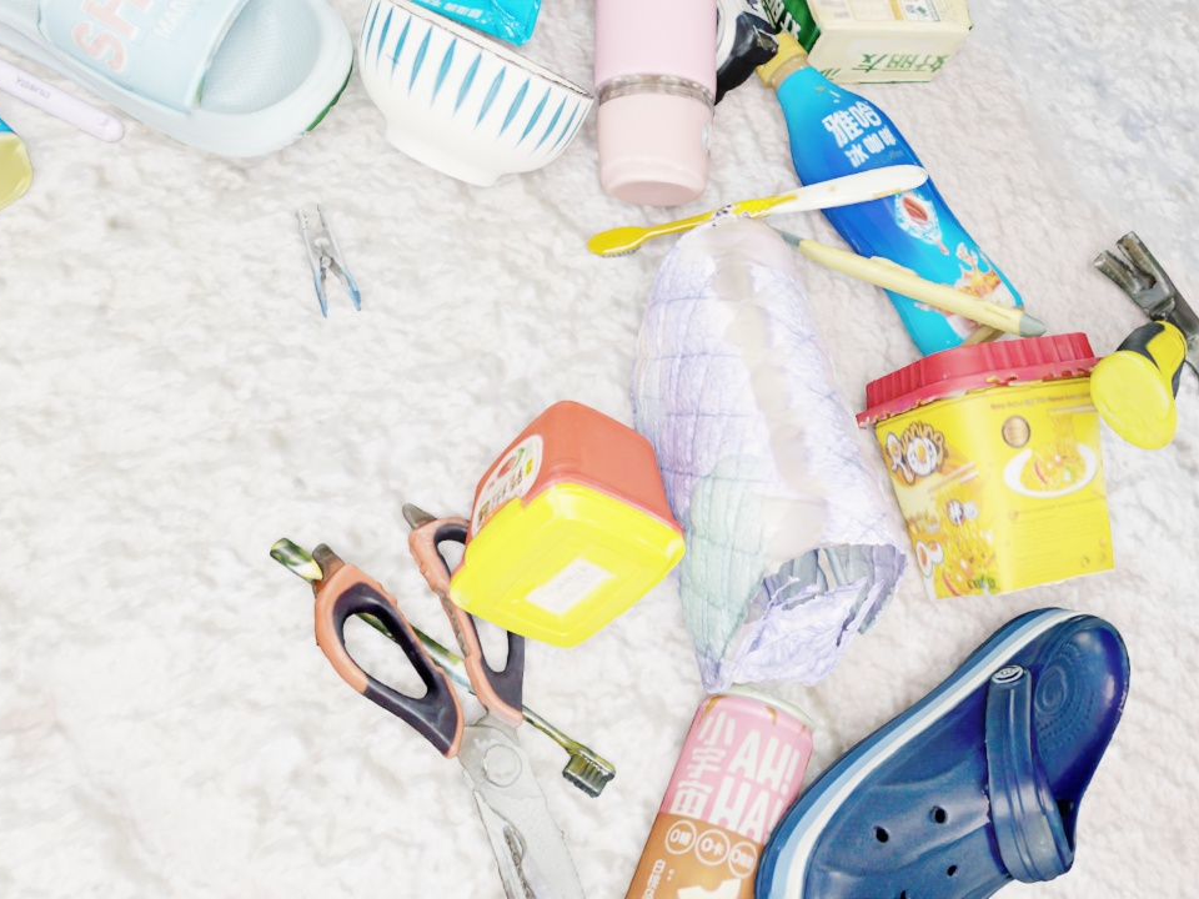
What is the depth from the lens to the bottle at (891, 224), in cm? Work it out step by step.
Edges: (776, 36), (997, 336)
True size across the line of sight: about 21.8 cm
Size in pixels = sqrt((997 - 776)^2 + (336 - 36)^2) = 373 px
Focal length: about 1150 px
Distance from the camera = focal length * true size / size in pixels = 1150 * 21.8 / 373 = 67.2 cm
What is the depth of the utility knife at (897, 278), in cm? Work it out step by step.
Edges: (781, 236), (1042, 333)
True size across the line of sight: about 15.2 cm
Size in pixels = sqrt((1042 - 781)^2 + (333 - 236)^2) = 278 px
Distance from the camera = focal length * true size / size in pixels = 1150 * 15.2 / 278 = 62.9 cm
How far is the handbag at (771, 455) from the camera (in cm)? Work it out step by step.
Edges: (706, 224), (820, 680)
True size across the line of sight: about 21.4 cm
Size in pixels = sqrt((820 - 706)^2 + (680 - 224)^2) = 470 px
Distance from the camera = focal length * true size / size in pixels = 1150 * 21.4 / 470 = 52.4 cm
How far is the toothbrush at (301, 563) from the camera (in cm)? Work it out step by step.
Edges: (279, 539), (606, 785)
True size across the line of sight: about 18.5 cm
Size in pixels = sqrt((606 - 279)^2 + (785 - 539)^2) = 409 px
Distance from the camera = focal length * true size / size in pixels = 1150 * 18.5 / 409 = 52.0 cm
